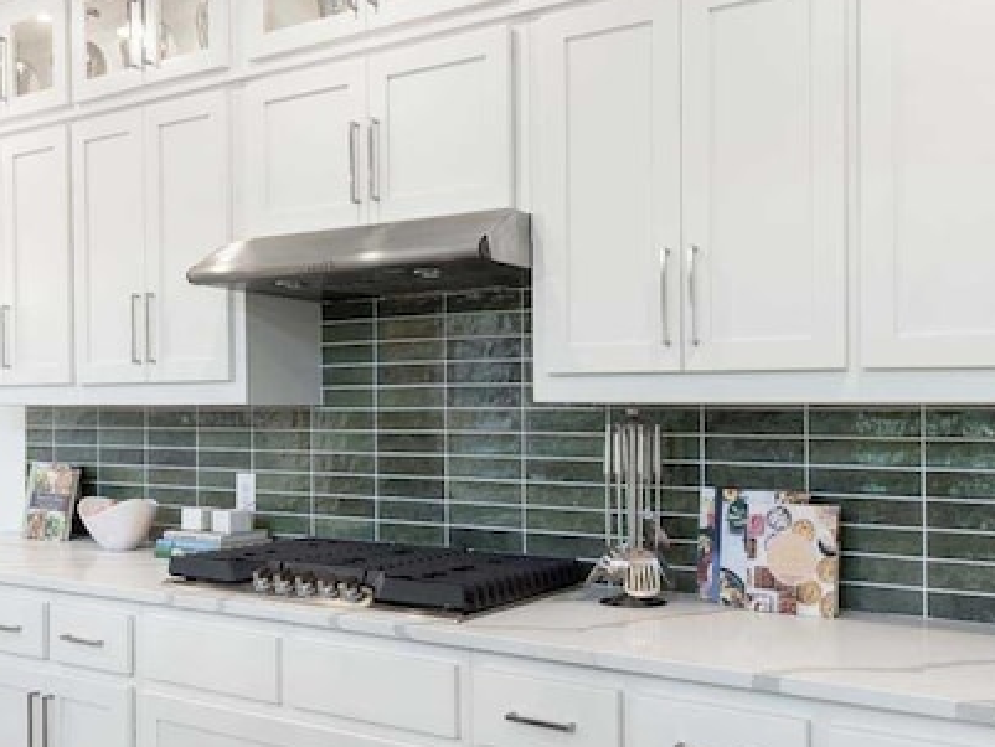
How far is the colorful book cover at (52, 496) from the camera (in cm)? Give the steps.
Opposite edges: (52, 462), (52, 540)
Real size ≈ 26.7 cm
Apparent size = 540 - 462 = 78 px
Focal length ≈ 1040 px
Depth = focal length · real size / apparent size = 1040 · 26.7 / 78 = 356.0 cm
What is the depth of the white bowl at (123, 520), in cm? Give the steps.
Opposite edges: (77, 514), (157, 514)
Real size ≈ 24.9 cm
Apparent size = 157 - 77 = 80 px
Depth = focal length · real size / apparent size = 1040 · 24.9 / 80 = 323.7 cm
